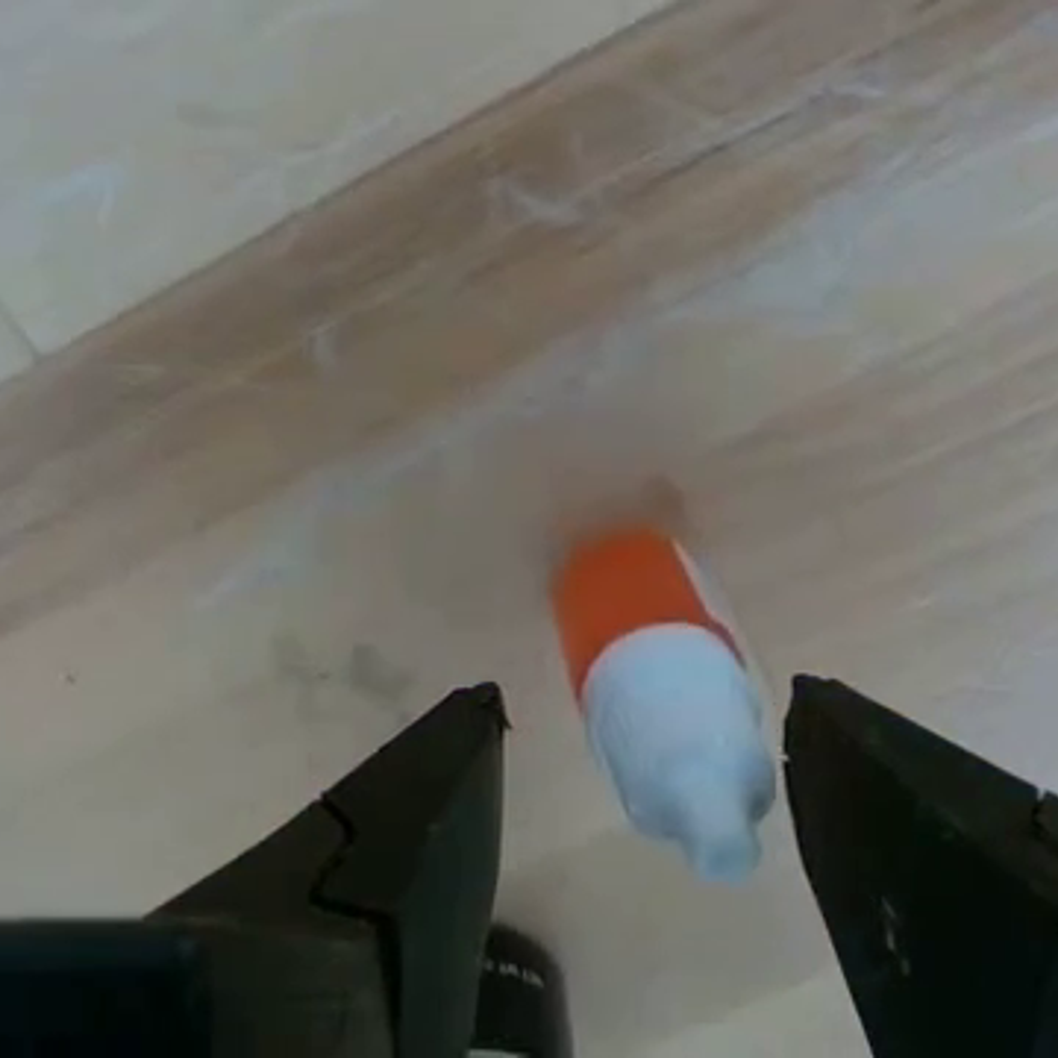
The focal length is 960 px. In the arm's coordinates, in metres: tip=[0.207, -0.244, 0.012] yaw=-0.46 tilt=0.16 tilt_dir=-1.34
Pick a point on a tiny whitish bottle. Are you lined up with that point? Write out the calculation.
Tiny whitish bottle: at (668, 695)
Spot straight below the gripper: (636, 705)
Offset right in the image ≈ 0.000 m
Offset up in the image ≈ 0.010 m
Image right, in the arm's axes = (cos(yaw), sin(yaw)) = (cos(-0.46), sin(-0.46)) = (0.896, -0.444)
Image up, in the arm's axes = (-sin(yaw), cos(yaw)) = (0.444, 0.896)
Move = offset right * image right + offset up * image up = 0.000 * (0.896, -0.444) + 0.010 * (0.444, 0.896) = (0.004, 0.009) m
Target = tip + move = (0.207, -0.244) + (0.004, 0.009) = (0.211, -0.235) m
Length of the move = sqrt(0.004^2 + 0.009^2) = 0.010 m
Lined up (within 0.02 m)? 0.010 < 0.02, so yes
